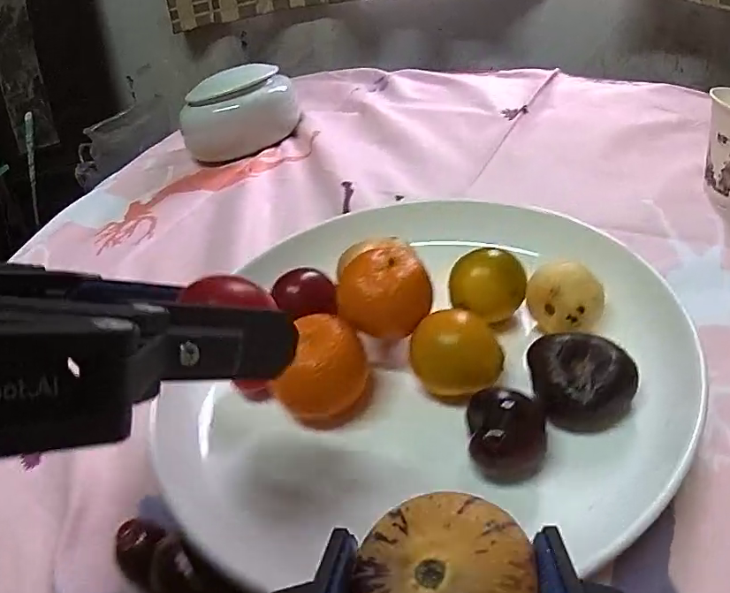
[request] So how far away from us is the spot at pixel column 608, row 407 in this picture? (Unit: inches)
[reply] about 8.0 inches
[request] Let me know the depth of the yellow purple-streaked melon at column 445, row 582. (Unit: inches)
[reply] about 3.6 inches
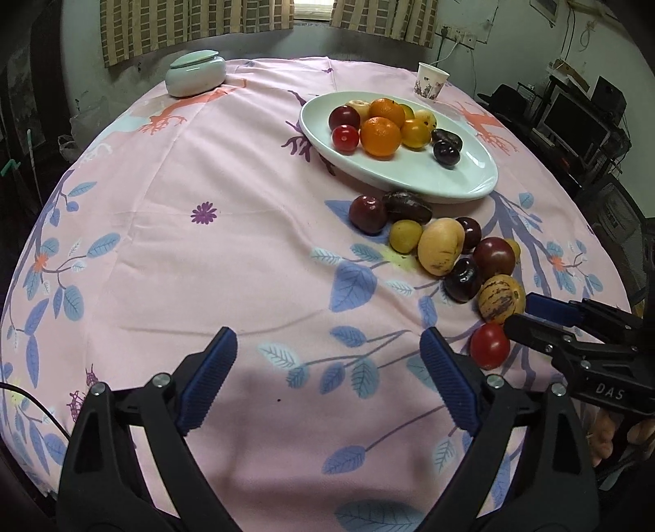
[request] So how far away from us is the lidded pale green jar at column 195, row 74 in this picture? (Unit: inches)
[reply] about 13.7 inches
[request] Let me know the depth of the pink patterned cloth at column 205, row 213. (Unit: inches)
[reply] about 8.0 inches
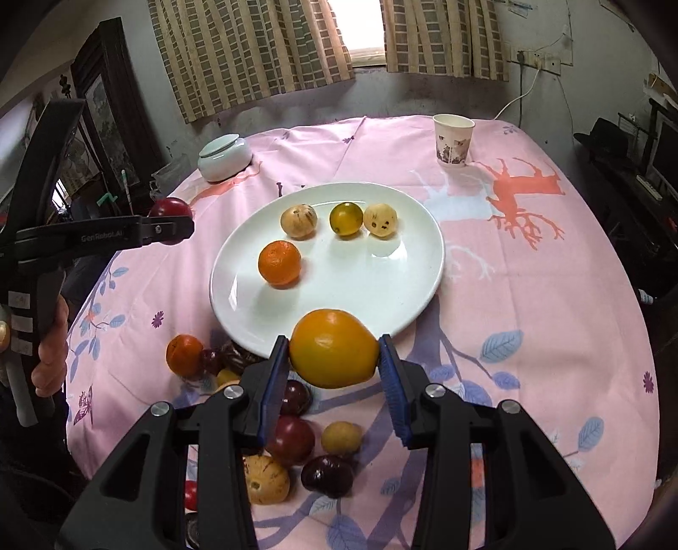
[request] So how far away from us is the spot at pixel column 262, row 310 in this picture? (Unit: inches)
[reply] about 10.5 inches
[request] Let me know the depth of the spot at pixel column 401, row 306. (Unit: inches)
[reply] about 9.0 inches
